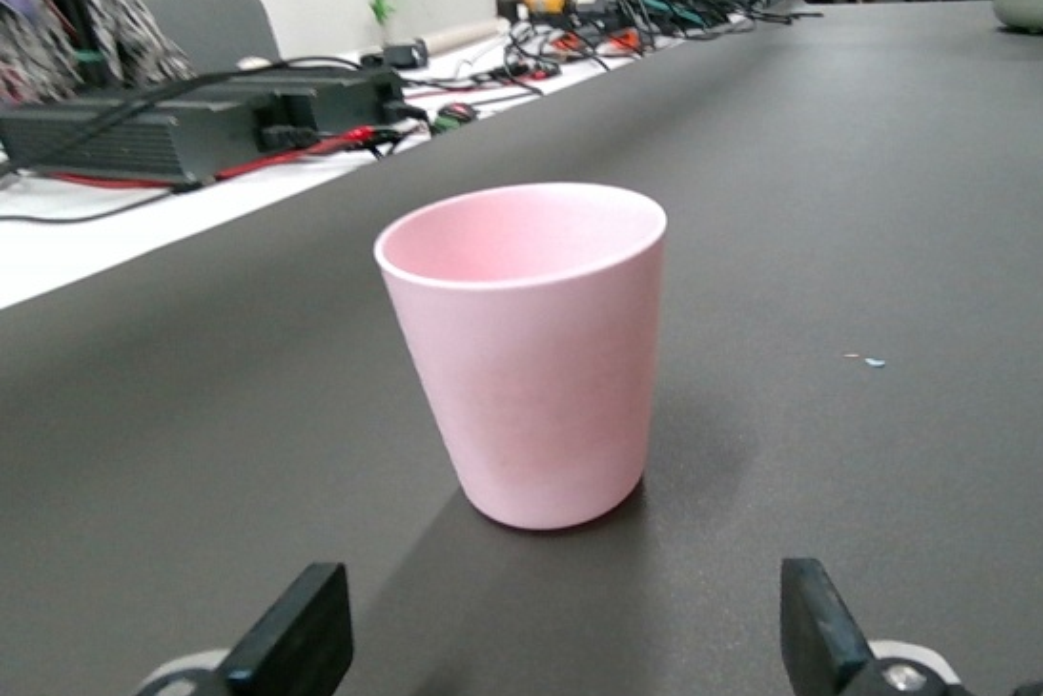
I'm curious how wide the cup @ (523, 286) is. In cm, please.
around 6.4 centimetres
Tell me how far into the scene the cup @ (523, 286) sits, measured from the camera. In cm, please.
around 16.2 centimetres
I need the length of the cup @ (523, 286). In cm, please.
around 10.0 centimetres
